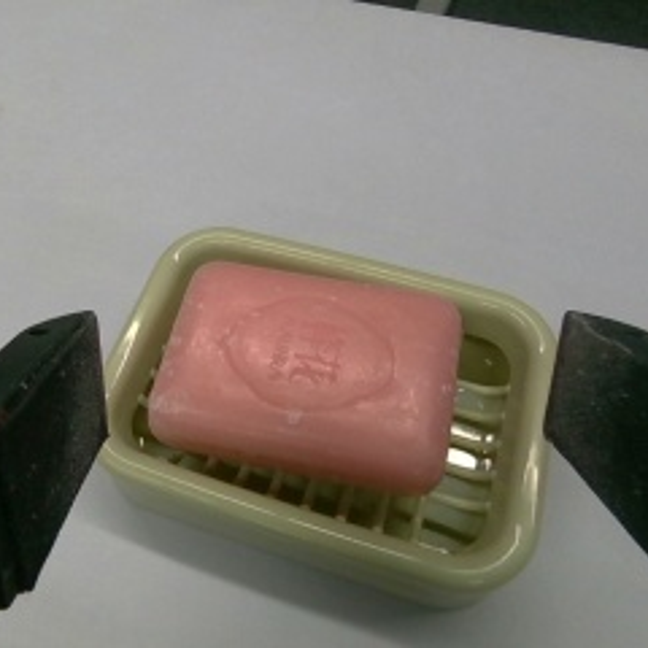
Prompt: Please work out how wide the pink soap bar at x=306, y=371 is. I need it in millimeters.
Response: approx. 52 mm

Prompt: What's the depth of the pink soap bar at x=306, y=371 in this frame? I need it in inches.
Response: approx. 5.9 in

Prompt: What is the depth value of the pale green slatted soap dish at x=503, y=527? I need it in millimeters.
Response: approx. 144 mm

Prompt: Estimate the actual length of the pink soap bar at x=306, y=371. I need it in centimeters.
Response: approx. 7.6 cm

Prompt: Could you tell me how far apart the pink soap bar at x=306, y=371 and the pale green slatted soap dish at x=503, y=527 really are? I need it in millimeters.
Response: approx. 62 mm

